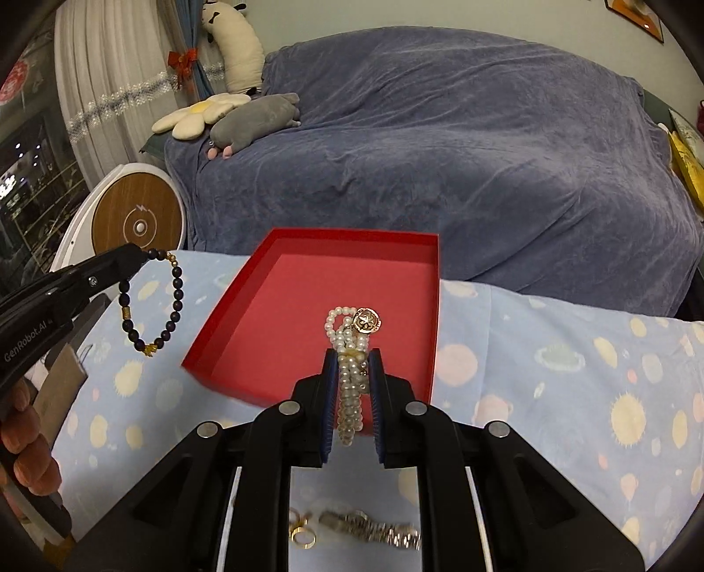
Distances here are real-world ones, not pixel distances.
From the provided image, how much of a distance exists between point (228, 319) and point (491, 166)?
701mm

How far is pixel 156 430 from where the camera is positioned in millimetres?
221

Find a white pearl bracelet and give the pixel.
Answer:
(350, 379)

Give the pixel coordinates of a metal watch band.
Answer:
(374, 528)

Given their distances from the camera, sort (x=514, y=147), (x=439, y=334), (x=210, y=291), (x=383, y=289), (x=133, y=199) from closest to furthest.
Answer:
(x=439, y=334) → (x=383, y=289) → (x=210, y=291) → (x=514, y=147) → (x=133, y=199)

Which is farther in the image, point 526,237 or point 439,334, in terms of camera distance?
point 526,237

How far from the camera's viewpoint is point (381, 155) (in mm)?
706

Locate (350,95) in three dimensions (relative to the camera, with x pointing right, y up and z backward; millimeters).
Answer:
(-9, 837, -978)

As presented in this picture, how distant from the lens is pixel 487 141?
0.693 meters

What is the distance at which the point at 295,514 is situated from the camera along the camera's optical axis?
16.6 cm

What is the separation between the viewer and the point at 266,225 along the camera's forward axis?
3.065ft

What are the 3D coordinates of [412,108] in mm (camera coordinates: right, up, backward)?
(230, 675, -857)

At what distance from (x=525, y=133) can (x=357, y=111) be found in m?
0.684

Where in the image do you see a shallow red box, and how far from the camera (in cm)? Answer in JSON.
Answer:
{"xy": [282, 317], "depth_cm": 32.6}

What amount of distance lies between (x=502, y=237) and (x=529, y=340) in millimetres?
493

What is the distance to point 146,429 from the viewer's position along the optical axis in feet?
0.725

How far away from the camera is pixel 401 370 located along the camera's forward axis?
25.9cm

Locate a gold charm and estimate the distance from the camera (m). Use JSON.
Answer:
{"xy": [368, 320], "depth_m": 0.133}

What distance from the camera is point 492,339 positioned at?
262mm

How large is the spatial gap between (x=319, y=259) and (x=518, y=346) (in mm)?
290

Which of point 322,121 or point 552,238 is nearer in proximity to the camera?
point 552,238
